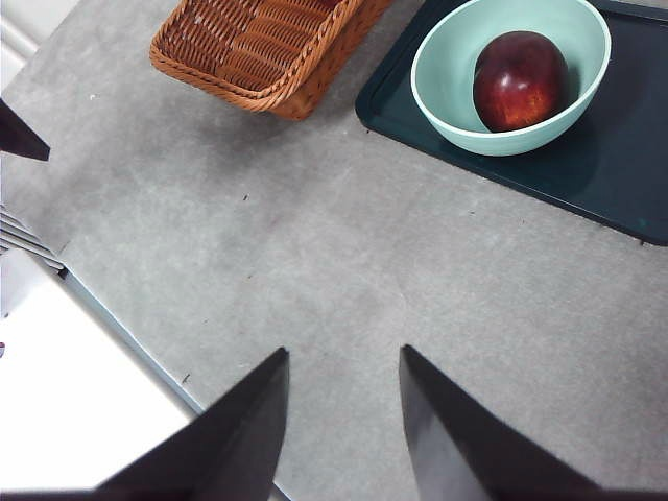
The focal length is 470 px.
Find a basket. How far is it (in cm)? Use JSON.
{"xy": [261, 54], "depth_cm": 46.8}
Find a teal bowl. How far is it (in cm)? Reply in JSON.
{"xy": [444, 63], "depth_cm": 33.4}
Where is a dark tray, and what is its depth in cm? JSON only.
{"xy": [603, 171], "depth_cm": 30.5}
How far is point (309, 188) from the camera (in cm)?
39.3
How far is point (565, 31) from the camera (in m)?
0.31
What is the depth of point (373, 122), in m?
0.39
